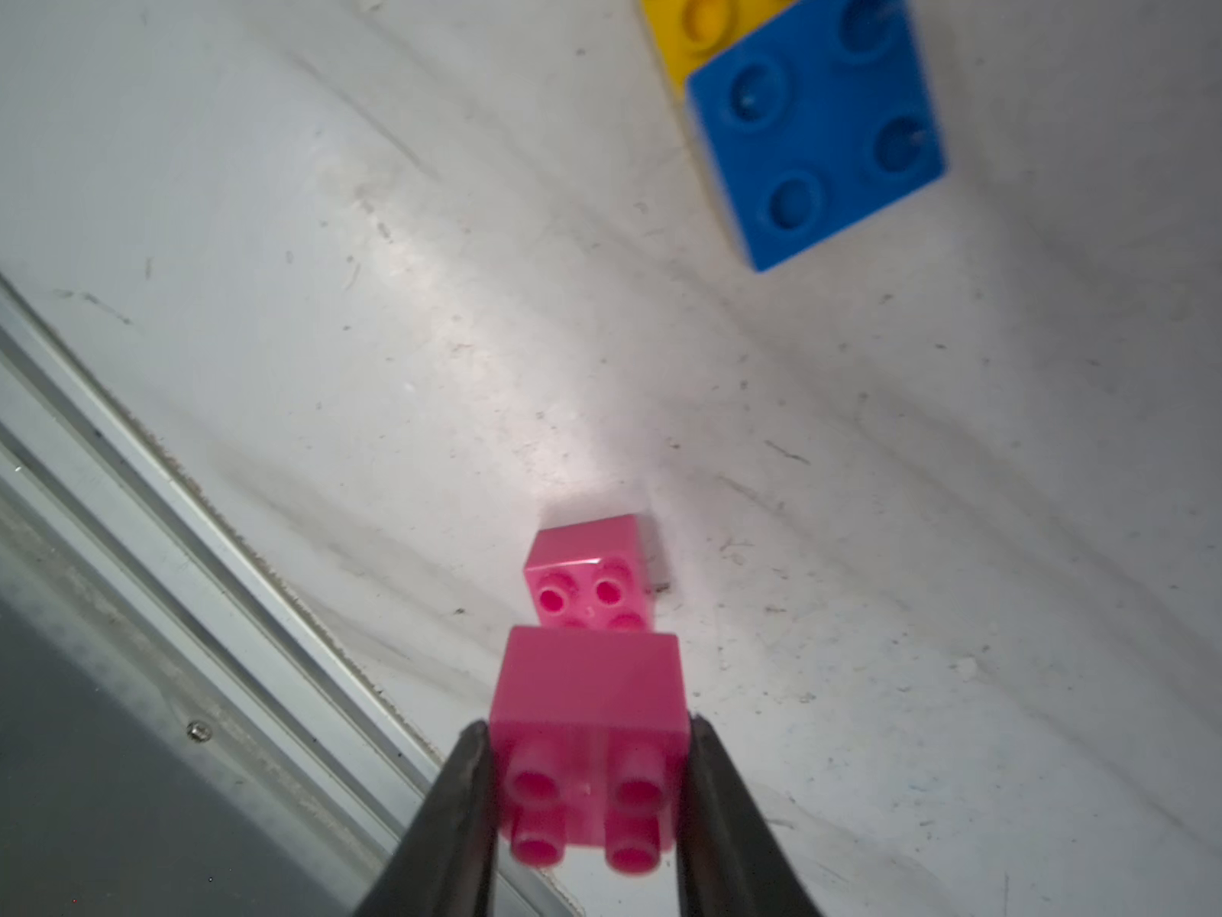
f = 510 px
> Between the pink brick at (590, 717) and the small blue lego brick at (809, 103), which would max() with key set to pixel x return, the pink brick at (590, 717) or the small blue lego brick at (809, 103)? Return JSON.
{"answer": "the small blue lego brick"}
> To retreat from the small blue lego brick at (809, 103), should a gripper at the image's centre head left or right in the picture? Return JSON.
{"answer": "left"}
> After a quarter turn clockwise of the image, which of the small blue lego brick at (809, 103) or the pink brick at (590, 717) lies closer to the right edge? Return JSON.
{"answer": "the small blue lego brick"}
